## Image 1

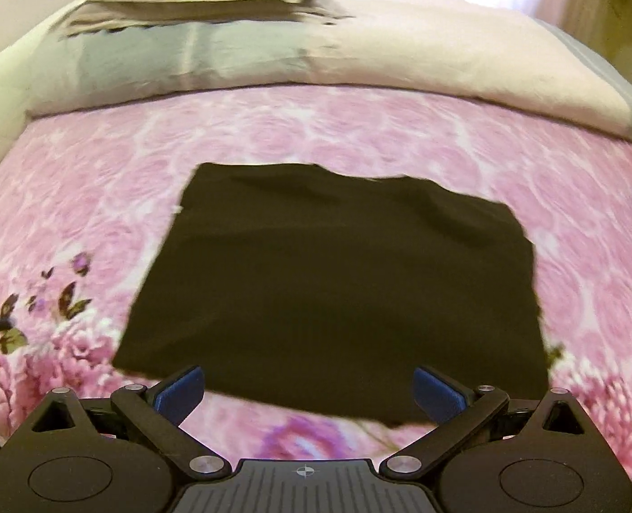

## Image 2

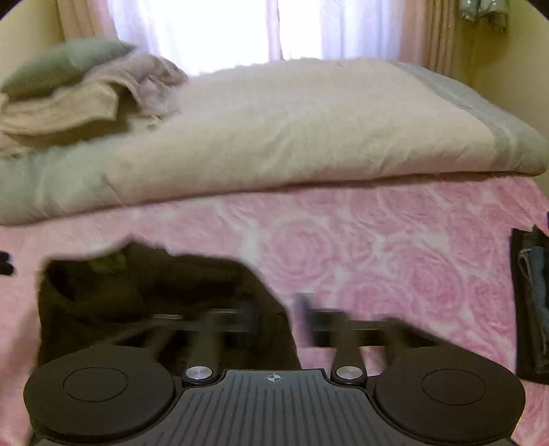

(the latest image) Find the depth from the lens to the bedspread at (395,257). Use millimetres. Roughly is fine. 321
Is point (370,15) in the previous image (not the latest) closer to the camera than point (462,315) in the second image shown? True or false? False
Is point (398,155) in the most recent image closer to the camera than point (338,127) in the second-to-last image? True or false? True
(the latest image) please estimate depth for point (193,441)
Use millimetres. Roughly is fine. 33
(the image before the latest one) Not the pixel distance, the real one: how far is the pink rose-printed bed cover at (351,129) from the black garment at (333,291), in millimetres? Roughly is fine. 314
